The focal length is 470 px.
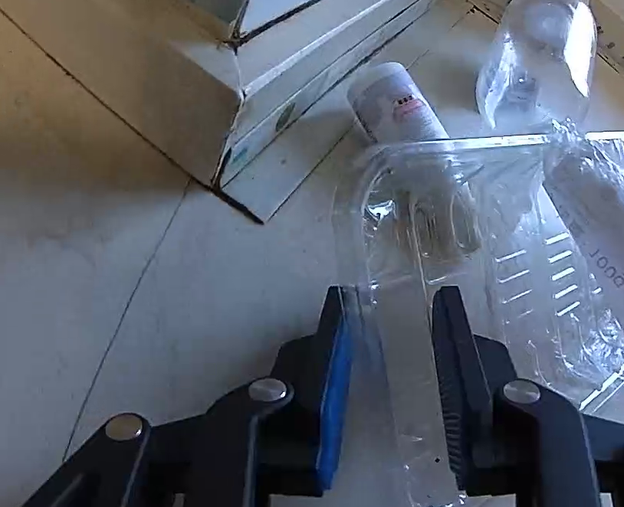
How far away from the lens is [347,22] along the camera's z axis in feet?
0.46

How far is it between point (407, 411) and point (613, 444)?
0.06 metres

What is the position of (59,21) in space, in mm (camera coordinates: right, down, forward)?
(-84, -69, 123)

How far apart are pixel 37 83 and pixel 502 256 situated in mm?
164

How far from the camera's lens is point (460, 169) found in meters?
0.14

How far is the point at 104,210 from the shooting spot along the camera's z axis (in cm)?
12.3

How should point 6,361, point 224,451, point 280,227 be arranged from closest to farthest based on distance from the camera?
point 224,451 → point 6,361 → point 280,227

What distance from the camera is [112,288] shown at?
114 mm

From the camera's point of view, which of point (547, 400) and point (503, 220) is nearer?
point (547, 400)

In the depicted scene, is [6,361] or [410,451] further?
[410,451]

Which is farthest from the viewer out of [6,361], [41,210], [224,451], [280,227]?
[280,227]

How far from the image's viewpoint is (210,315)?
12.1 centimetres

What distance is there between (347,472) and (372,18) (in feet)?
0.49

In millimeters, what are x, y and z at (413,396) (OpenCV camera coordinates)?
(26, 39, 122)

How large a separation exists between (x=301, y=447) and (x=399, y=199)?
8.4 centimetres

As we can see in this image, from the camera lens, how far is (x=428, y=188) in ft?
0.45

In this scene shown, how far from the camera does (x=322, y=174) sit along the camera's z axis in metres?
0.16

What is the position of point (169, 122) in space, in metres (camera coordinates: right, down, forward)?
(-0.041, -0.035, 0.126)

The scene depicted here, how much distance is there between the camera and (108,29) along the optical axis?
115 mm

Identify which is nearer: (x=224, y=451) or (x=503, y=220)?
(x=224, y=451)

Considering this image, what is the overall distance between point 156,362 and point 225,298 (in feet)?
0.09

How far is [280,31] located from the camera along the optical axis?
12.2cm

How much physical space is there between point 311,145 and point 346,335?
0.253 ft
